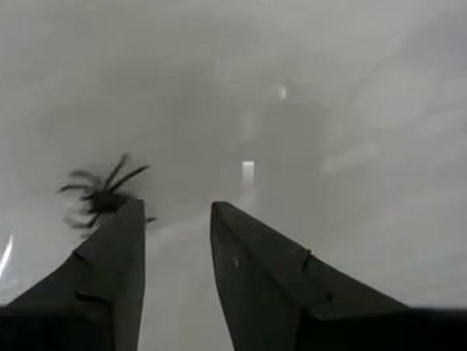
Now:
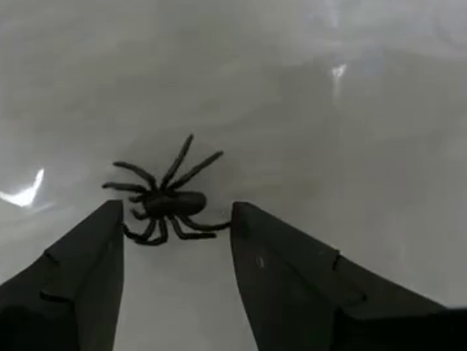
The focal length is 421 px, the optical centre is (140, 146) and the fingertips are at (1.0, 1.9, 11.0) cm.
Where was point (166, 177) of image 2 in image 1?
[109, 179]
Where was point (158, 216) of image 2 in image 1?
[102, 211]
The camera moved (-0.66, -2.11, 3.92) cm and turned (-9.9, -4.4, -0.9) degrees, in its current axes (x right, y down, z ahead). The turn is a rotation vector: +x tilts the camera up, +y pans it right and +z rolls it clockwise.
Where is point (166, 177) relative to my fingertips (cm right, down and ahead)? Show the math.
In image 1: (109, 179)
Lens distortion: small
Without the rotation = (109, 179) rotated by (9.9, 4.4, 0.9) degrees = (142, 106)
Parallax in y = 106 - 177 = -71 px
Pixels from centre = 106 - 146 = -40 px
Depth = (focal length * move down - pixels from centre * move ahead) / parallax = (421 * (-2.11) - (-40) * 3.92) / (-71) = (-888.31 - (-156.8)) / (-71) = -731.51 / (-71) = 10.3 cm
Right of the camera = (x - centre x) * depth / focal length = (166 - 140) * 10.3 / 421 = 0.6 cm
Down from the camera = (y - centre y) * depth / focal length = (177 - 146) * 10.3 / 421 = 0.8 cm
Offset = (right, down, depth) - fingertips = (0.6, 0.8, 10.3) - (1.0, 1.9, 11.0) = (-0.4, -1.1, -0.7) cm
Would closing now pinch that exact spot? maybe
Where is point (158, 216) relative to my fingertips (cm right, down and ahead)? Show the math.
In image 1: (102, 211)
Lens distortion: small
Without the rotation = (102, 211) rotated by (9.9, 4.4, 0.9) degrees = (134, 137)
Parallax in y = 137 - 216 = -79 px
Pixels from centre = 137 - 146 = -9 px
Depth = (focal length * move down - pixels from centre * move ahead) / parallax = (421 * (-2.11) - (-9) * 3.92) / (-79) = (-888.31 - (-35.28)) / (-79) = -853.03 / (-79) = 10.8 cm
Right of the camera = (x - centre x) * depth / focal length = (158 - 140) * 10.8 / 421 = 0.5 cm
Down from the camera = (y - centre y) * depth / focal length = (216 - 146) * 10.8 / 421 = 1.8 cm
Offset = (right, down, depth) - fingertips = (0.5, 1.8, 10.8) - (1.0, 1.9, 11.0) = (-0.5, -0.1, -0.2) cm
Would closing now pinch that exact spot? yes
